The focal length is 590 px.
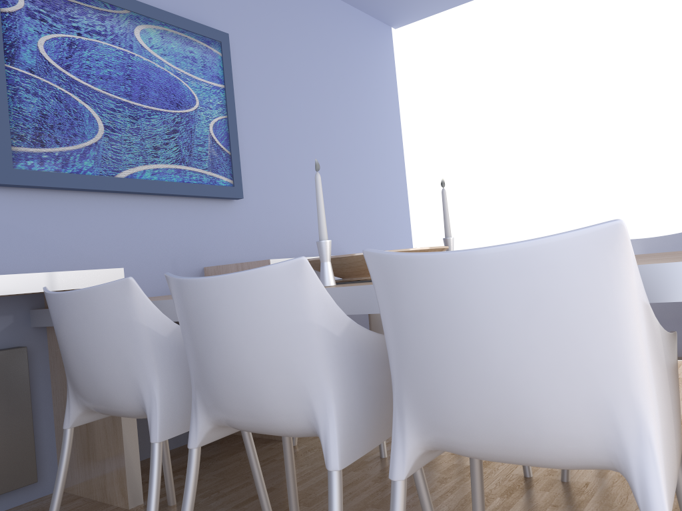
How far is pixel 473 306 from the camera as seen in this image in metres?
0.90

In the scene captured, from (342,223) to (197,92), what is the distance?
4.60 ft

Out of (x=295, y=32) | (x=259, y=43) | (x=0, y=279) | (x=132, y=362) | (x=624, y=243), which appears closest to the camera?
(x=624, y=243)

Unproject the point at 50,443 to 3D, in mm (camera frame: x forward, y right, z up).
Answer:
(2307, -1135, -735)

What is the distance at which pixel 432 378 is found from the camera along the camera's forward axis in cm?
99

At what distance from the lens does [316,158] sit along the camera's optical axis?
385cm

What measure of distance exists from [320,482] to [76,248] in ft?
4.52

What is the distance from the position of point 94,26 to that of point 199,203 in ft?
3.05

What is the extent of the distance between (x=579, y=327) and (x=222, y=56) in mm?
2758

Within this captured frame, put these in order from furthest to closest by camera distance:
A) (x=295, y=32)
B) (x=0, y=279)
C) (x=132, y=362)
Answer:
(x=295, y=32) → (x=0, y=279) → (x=132, y=362)

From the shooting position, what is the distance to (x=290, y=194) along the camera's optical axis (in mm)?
3601

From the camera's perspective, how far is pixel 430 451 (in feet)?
3.62

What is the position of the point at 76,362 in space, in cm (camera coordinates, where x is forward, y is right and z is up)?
(161, -72, -29)

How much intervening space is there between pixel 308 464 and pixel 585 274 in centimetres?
178

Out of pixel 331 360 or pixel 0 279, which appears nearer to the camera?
pixel 331 360

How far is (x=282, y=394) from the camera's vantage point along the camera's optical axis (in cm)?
122

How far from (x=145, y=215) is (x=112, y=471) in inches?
45.8

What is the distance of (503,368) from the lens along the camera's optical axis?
90 centimetres

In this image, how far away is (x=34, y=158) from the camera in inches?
90.2

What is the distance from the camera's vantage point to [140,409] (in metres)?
1.56

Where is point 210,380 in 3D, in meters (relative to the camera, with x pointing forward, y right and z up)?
(1.32, -0.29, -0.28)

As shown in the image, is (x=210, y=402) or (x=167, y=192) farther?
(x=167, y=192)

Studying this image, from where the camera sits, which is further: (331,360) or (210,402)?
(210,402)
